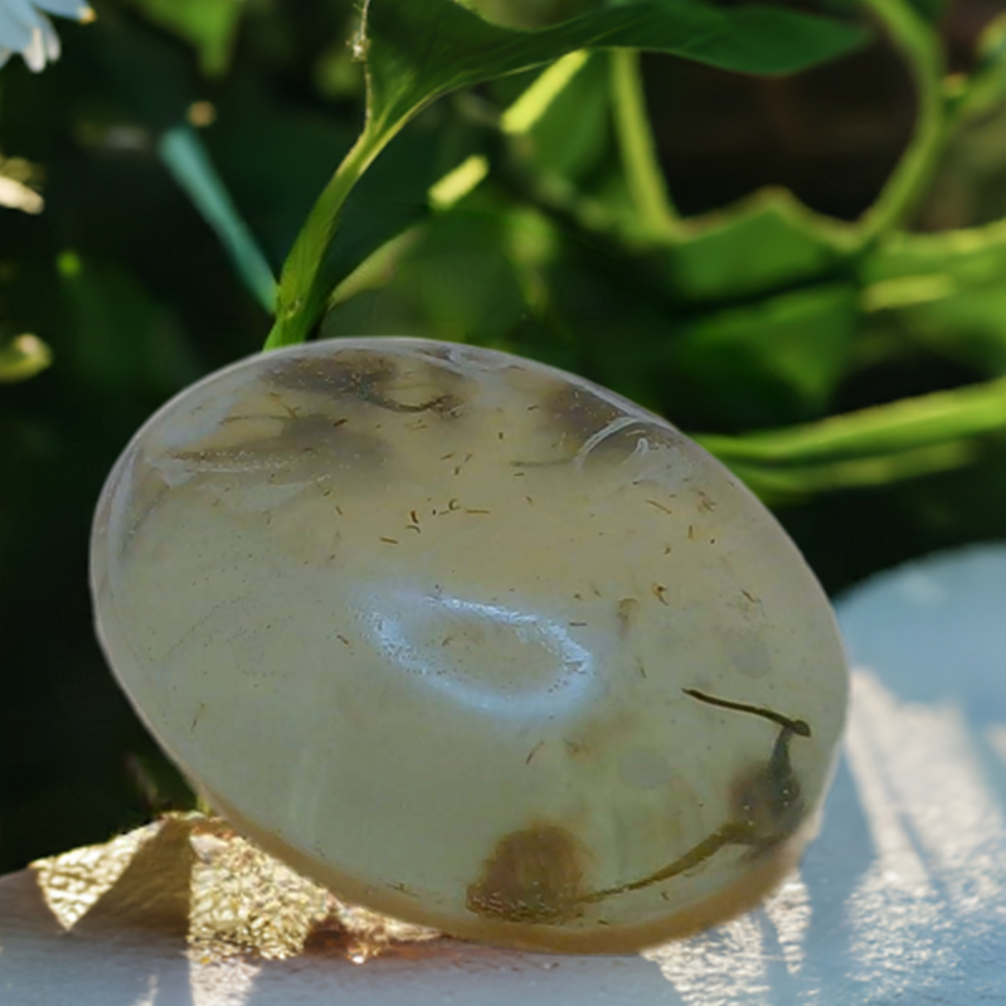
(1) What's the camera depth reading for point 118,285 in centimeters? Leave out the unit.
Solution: 25.2
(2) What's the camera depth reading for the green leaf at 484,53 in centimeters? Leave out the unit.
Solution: 21.2
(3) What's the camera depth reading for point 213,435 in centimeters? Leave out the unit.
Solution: 20.1
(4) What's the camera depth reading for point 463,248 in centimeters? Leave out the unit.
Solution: 26.1
